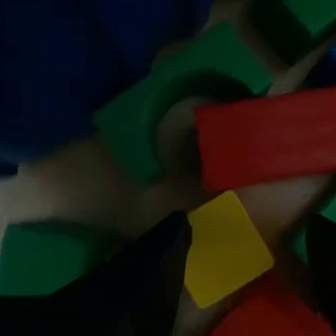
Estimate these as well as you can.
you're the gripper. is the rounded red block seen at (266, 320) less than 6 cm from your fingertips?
Yes

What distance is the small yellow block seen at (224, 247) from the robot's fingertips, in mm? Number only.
13

